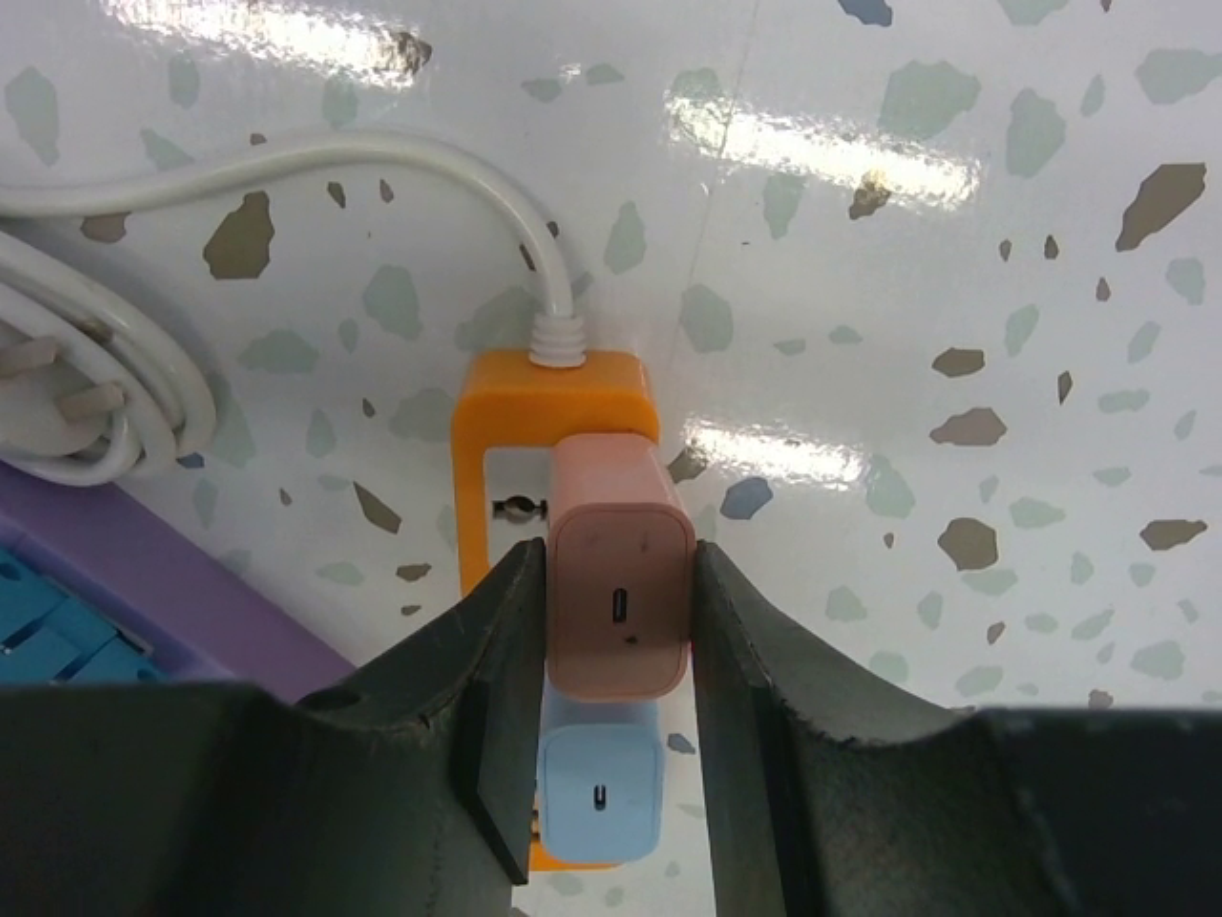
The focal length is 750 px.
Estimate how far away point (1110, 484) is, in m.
0.219
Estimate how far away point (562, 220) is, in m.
0.184
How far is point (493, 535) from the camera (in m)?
0.181
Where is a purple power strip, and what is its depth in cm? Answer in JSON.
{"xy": [90, 539], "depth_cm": 19.2}
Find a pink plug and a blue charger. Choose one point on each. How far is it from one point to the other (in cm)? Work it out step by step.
Pink plug: pixel (621, 535), depth ≈ 13.5 cm
Blue charger: pixel (600, 749), depth ≈ 16.0 cm
Gap across the image ≈ 4.8 cm
Depth gap = 16.0 - 13.5 = 2.5 cm
Straight-line distance = √(gap across the image² + depth gap²) = √(4.8² + 2.5²) = 5.4 cm
